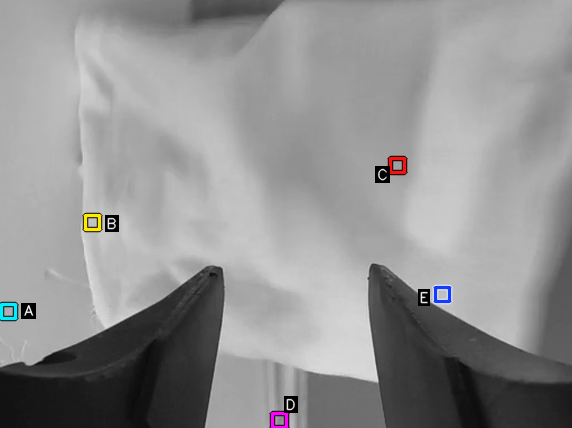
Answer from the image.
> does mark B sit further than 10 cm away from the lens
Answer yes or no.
yes
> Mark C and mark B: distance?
15.4 cm
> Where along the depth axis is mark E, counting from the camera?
20.9 cm
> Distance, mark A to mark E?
20.6 cm
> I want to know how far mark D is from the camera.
38.9 cm
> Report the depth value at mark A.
20.3 cm
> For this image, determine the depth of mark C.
19.9 cm
